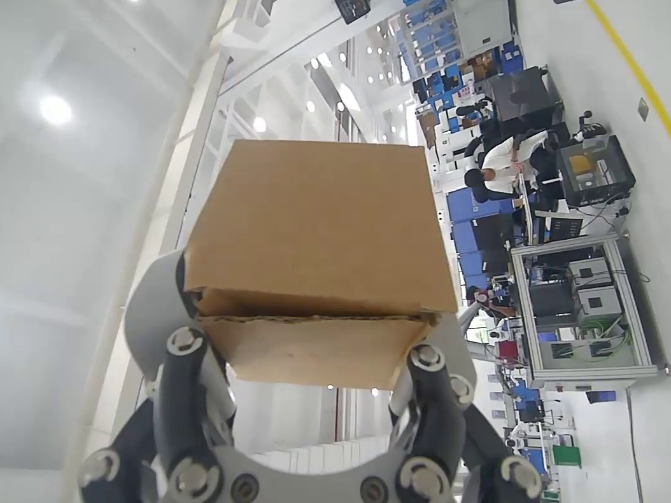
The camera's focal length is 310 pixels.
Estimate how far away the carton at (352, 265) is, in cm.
9.2
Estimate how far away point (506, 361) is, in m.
2.867
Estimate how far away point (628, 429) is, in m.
2.762
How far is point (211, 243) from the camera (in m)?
0.092
